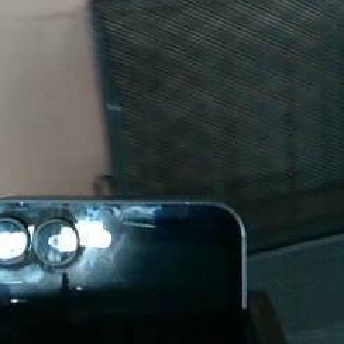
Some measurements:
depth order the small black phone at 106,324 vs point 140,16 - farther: Point 140,16.
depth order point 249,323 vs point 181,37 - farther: Point 181,37.
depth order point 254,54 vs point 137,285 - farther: Point 254,54.
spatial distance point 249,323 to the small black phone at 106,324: 37mm.
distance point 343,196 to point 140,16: 239mm.
